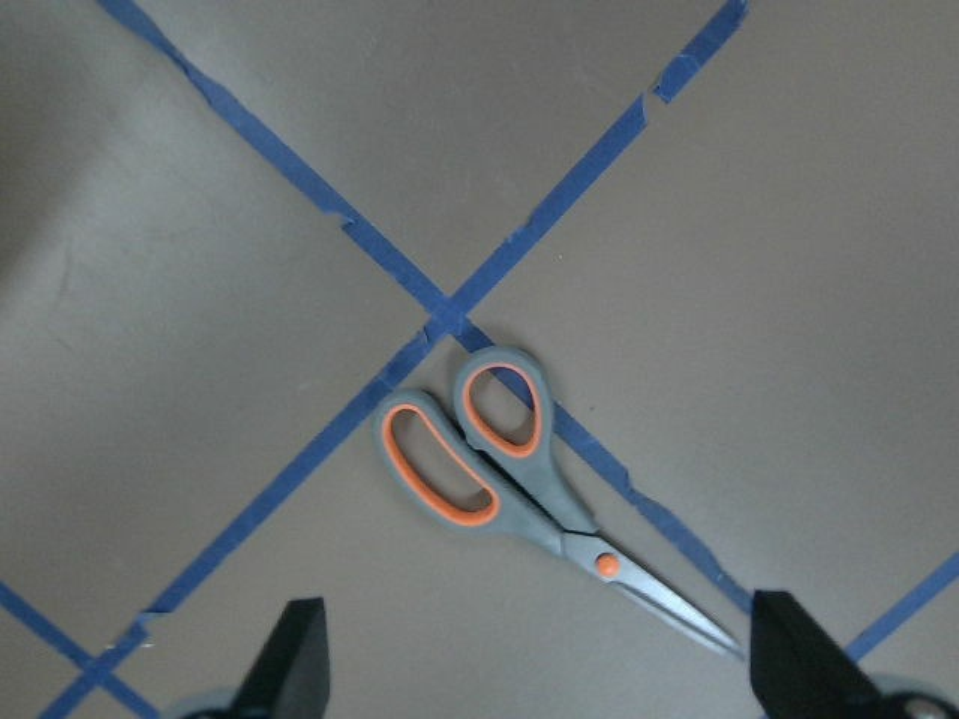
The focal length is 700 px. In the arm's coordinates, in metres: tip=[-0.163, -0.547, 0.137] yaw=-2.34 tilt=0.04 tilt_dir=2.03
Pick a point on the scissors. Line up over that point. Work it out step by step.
Scissors: at (531, 502)
Where the gripper would land: (515, 449)
Gap right in the image ≈ 0.007 m
Gap up in the image ≈ -0.026 m
Image right, in the arm's axes = (cos(yaw), sin(yaw)) = (cos(-2.34), sin(-2.34)) = (-0.696, -0.718)
Image up, in the arm's axes = (-sin(yaw), cos(yaw)) = (0.718, -0.696)
Move = gap right × image right + gap up × image up = 0.007 × (-0.696, -0.718) + (-0.026) × (0.718, -0.696) = (-0.024, 0.013) m
Target = tip + move = (-0.163, -0.547) + (-0.024, 0.013) = (-0.187, -0.534) m
Distance to move = √((-0.024)² + 0.013²) = 0.027 m
Lined up to begin with (within 0.02 m)? 0.027 ≥ 0.02, so no
